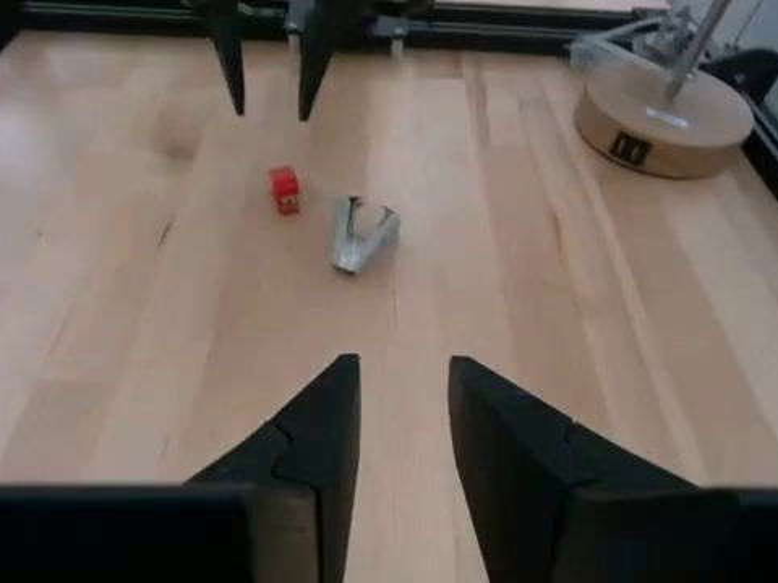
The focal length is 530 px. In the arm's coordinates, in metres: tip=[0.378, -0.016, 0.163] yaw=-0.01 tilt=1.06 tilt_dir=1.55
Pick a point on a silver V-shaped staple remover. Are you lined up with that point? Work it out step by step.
Silver V-shaped staple remover: pixel (355, 248)
Going straight down, the gripper lands at: (373, 573)
Error right in the picture: about -0.011 m
Error up in the picture: about 0.197 m
Picture right, in the arm's axes = (cos(yaw), sin(yaw)) = (cos(-0.01), sin(-0.01)) = (1.000, -0.010)
Picture up, in the arm's axes = (-sin(yaw), cos(yaw)) = (0.010, 1.000)
Move = error right * picture right + error up * picture up = -0.011 * (1.000, -0.010) + 0.197 * (0.010, 1.000) = (-0.009, 0.197) m
Target = tip + move = (0.378, -0.016) + (-0.009, 0.197) = (0.369, 0.181) m
Distance to move = sqrt((-0.009)^2 + 0.197^2) = 0.197 m
Lined up (within 0.02 m)? 0.197 >= 0.02, so no
